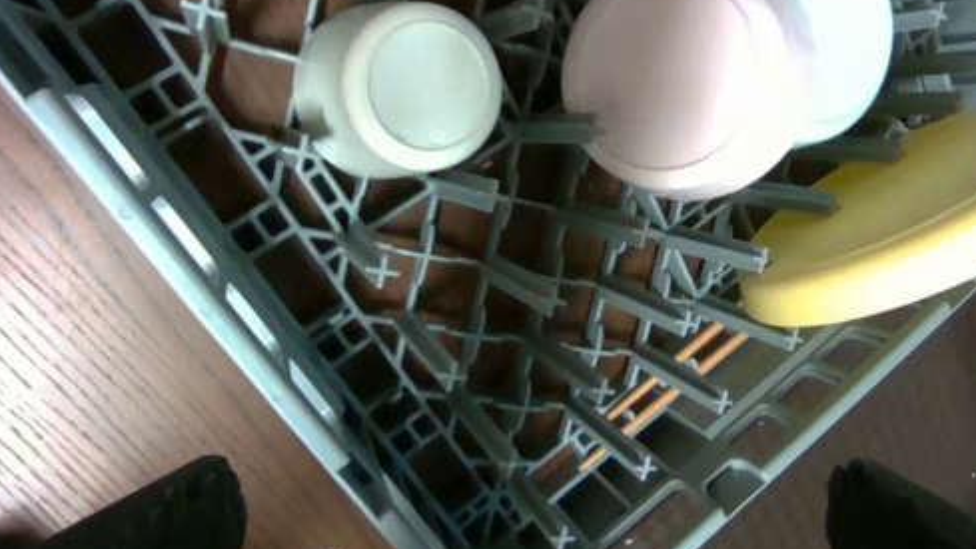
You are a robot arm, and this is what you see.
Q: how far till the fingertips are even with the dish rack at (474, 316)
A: 0.242 m
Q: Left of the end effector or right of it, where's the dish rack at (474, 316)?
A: left
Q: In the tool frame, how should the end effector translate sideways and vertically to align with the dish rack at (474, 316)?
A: left: 0.030 m, down: 0.111 m
